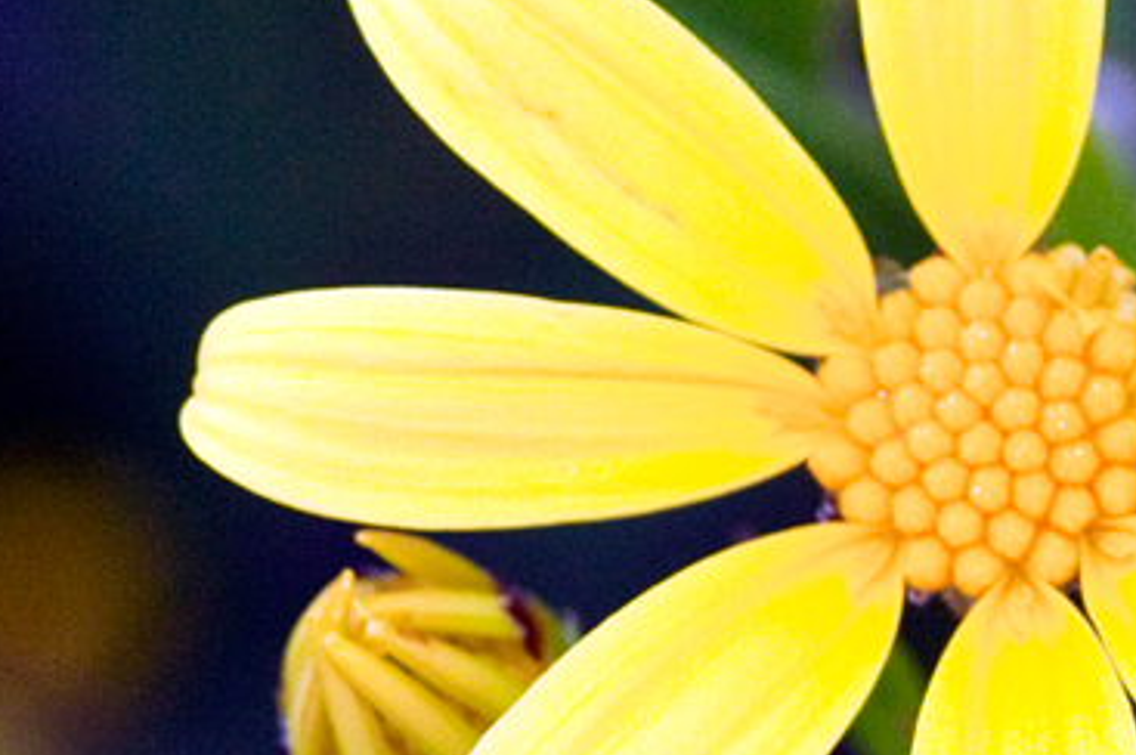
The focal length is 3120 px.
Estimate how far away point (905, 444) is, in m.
0.09
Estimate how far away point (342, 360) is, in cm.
7.9
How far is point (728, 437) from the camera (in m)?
0.09
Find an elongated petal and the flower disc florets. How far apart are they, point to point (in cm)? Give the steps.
Elongated petal: pixel (484, 406), depth ≈ 8.0 cm
Flower disc florets: pixel (992, 416), depth ≈ 8.6 cm
Gap in the image plane ≈ 1.3 cm
Depth gap = 8.6 − 8.0 = 0.6 cm
Total distance = √(gap in the image plane² + depth gap²) = √(1.3² + 0.6²) = 1.4 cm
